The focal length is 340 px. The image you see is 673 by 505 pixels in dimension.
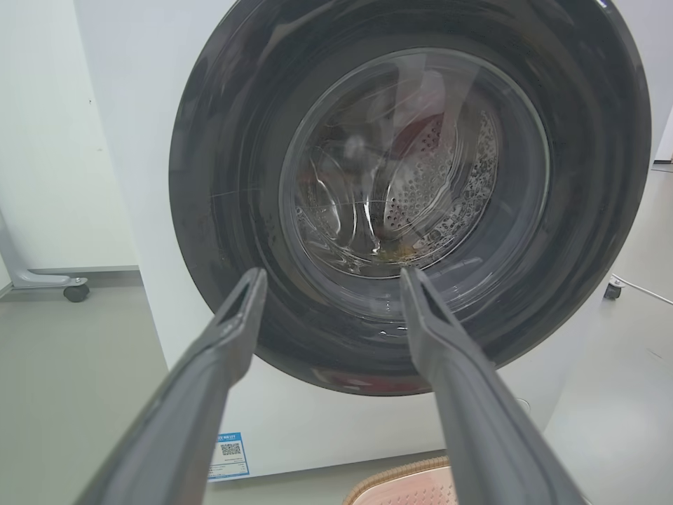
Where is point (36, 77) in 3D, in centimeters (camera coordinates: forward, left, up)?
(88.0, 80.4, 47.2)

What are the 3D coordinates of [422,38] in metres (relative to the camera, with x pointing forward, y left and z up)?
(0.300, -0.075, 0.185)

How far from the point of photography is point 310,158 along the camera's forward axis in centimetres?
36.9

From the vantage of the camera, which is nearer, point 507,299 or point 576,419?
point 507,299

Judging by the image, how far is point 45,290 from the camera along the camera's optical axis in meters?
1.153

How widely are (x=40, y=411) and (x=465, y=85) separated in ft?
3.175

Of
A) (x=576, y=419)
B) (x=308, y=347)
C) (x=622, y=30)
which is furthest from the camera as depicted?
(x=576, y=419)

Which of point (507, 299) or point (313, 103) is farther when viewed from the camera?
point (507, 299)

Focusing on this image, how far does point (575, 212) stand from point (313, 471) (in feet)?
1.878

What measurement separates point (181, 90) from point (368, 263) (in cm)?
28.2

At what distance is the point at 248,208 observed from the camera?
34.8 centimetres

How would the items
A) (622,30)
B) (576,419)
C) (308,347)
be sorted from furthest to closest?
1. (576,419)
2. (308,347)
3. (622,30)

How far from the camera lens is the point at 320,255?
42.7 cm

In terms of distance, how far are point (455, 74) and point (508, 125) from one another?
8.7 cm

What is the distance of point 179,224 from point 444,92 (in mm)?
295

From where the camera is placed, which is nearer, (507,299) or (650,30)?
(650,30)

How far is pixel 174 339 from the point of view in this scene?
1.380 ft

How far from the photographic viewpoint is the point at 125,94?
0.983 feet

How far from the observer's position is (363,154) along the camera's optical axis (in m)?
0.386

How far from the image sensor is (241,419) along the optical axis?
1.650 feet

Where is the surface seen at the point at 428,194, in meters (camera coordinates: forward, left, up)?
(0.425, -0.114, 0.071)

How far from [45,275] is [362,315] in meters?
1.327

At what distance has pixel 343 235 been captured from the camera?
43.1cm
